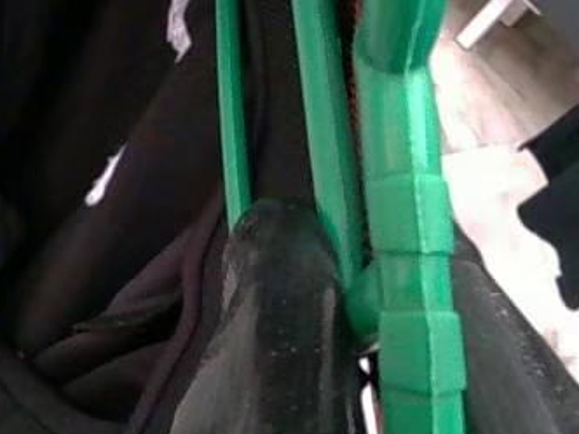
Prompt: What's the depth to the spot at (x=382, y=321)? Use inches.
Response: That's 2.5 inches.

Prompt: What's the depth to the spot at (x=398, y=152)? Use inches.
Response: That's 2.5 inches.

Prompt: What's the depth to the spot at (x=429, y=182)? Use inches.
Response: That's 2.5 inches.

Prompt: What's the depth to the spot at (x=325, y=168)? Use inches.
Response: That's 3.5 inches.

Prompt: What's the depth to the spot at (x=320, y=386)? Use inches.
Response: That's 2.4 inches.

Prompt: What's the depth to the spot at (x=353, y=257)? Use inches.
Response: That's 3.1 inches.

Prompt: I want to know how far the spot at (x=426, y=413) is from the camera. Use inches.
Response: Somewhere near 2.3 inches.

Prompt: Quick check: how far is the spot at (x=320, y=386) from the spot at (x=325, y=168)? Use inches.
Response: The distance is about 1.3 inches.

